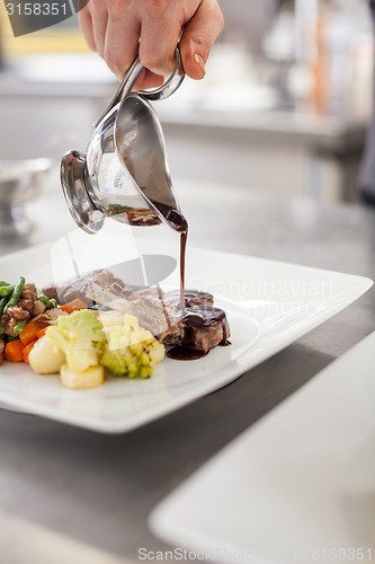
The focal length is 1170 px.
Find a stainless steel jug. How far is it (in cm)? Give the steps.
Location: (124, 162)
Endpoints: (97, 230), (176, 52)
Size in the image = √((176 - 97)² + (230 - 52)²) = 195 px
Real size ≈ 12.7 cm
Depth = focal length · real size / size in the image = 1170 · 12.7 / 195 = 76.2 cm
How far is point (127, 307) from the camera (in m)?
0.759
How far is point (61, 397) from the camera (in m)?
0.689
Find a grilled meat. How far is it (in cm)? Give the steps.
Location: (153, 308)
Endpoints: (45, 288), (228, 331)
Size in the image = √((228 - 45)² + (331 - 288)²) = 188 px
Real size ≈ 12.2 cm
Depth = focal length · real size / size in the image = 1170 · 12.2 / 188 = 75.9 cm
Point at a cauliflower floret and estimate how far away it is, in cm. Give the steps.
Location: (128, 346)
Endpoints: (105, 311), (149, 376)
Size in the image = √((149 - 105)² + (376 - 311)²) = 78 px
Real size ≈ 4.8 cm
Depth = focal length · real size / size in the image = 1170 · 4.8 / 78 = 72.0 cm
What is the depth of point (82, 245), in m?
0.800
